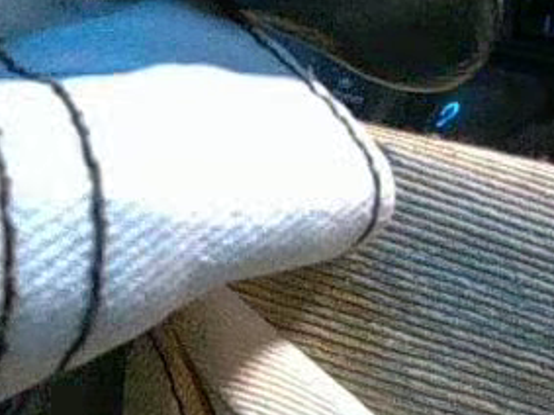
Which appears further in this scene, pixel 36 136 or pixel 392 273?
pixel 392 273

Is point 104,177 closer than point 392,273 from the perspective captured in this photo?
Yes

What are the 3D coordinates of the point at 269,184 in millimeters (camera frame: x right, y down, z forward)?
(-1, -2, 67)

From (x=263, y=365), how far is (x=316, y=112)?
3.4 cm

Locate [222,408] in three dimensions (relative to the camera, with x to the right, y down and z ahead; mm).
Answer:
(-7, 24, 92)

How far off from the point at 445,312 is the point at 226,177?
1.93 inches

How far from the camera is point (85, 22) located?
72mm

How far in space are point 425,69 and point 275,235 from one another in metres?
0.04

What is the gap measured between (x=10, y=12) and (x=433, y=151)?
0.06 meters

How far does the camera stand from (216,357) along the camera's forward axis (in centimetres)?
9.3

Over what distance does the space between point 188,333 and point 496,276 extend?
4.1 cm

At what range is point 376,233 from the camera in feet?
0.33

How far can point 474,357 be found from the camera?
10.2cm

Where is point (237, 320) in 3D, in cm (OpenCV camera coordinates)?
(-0.5, 1.4, 9.5)

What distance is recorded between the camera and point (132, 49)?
0.227 feet

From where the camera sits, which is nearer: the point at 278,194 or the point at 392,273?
the point at 278,194

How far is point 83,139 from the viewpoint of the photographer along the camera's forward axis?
0.06 meters

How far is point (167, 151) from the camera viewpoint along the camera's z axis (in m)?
0.06

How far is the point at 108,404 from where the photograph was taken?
87 millimetres

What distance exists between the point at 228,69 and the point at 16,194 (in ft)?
0.08

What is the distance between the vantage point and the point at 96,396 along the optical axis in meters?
0.08
